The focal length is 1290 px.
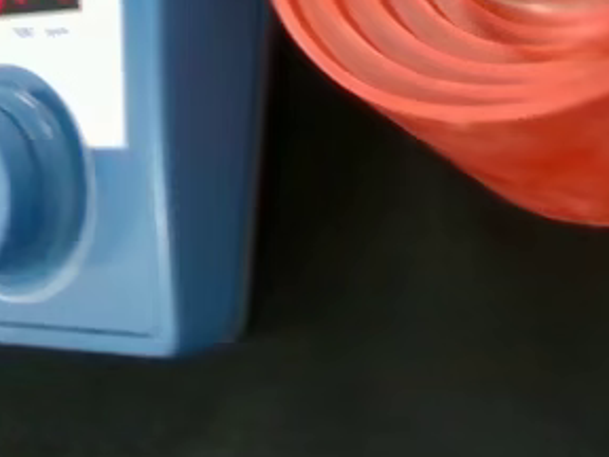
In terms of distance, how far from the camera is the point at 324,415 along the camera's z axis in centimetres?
22.1

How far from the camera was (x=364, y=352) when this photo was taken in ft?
0.723

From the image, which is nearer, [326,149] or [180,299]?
[180,299]

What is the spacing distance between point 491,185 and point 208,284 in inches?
1.98

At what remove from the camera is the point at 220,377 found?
23.6 cm

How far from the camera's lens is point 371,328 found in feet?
0.725

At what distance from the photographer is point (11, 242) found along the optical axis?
21.7cm

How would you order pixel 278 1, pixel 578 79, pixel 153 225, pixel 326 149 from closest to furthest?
pixel 578 79
pixel 278 1
pixel 153 225
pixel 326 149

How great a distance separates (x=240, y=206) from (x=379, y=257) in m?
0.026

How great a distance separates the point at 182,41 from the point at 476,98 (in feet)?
0.199

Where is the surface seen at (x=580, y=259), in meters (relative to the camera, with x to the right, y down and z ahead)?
(0.044, 0.005, 0.203)

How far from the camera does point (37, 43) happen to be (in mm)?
224

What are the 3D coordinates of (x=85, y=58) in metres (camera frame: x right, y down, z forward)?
(-0.036, -0.028, 0.218)

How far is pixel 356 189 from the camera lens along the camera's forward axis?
23.2 centimetres

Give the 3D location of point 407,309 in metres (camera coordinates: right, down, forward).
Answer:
(0.017, 0.014, 0.218)

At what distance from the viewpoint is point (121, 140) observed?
214mm

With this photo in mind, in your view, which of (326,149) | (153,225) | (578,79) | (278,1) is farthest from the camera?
(326,149)

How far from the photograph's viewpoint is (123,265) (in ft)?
0.712

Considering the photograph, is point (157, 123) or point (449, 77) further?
point (157, 123)

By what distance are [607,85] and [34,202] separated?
0.102m

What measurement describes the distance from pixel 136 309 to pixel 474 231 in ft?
0.189

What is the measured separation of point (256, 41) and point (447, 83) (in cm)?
5.7
